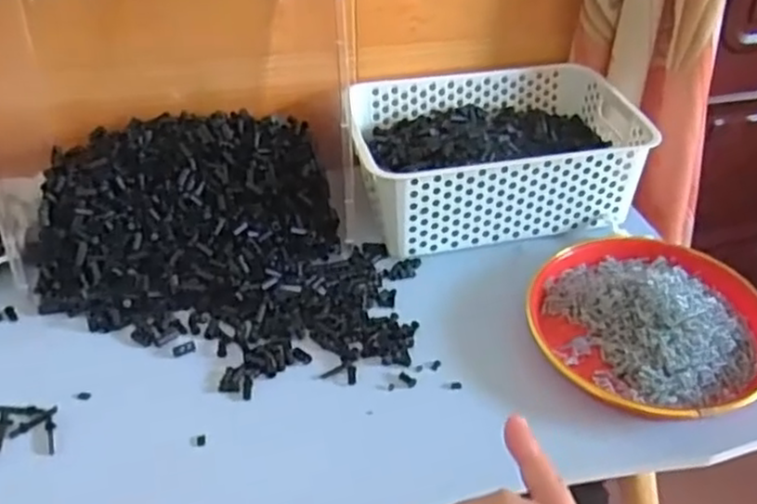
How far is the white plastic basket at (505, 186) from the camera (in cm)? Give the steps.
Endpoints: (359, 164), (661, 136)
True span ≈ 34.0 cm
Apparent span = √((661 − 359)² + (164 − 136)²) = 303 px
Focal length ≈ 710 px
Distance from the camera = focal length × true span / apparent span = 710 × 34.0 / 303 = 79.7 cm
